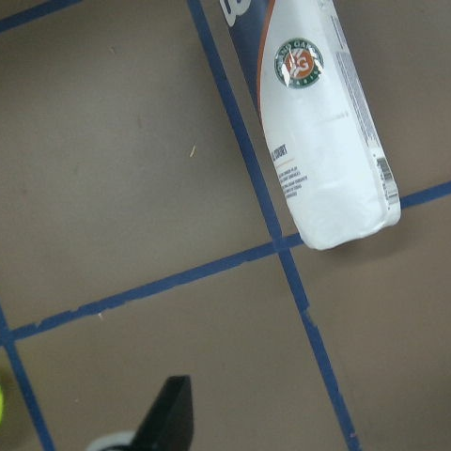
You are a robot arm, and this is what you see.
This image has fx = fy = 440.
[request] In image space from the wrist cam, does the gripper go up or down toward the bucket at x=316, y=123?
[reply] up
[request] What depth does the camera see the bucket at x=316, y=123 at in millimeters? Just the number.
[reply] 297
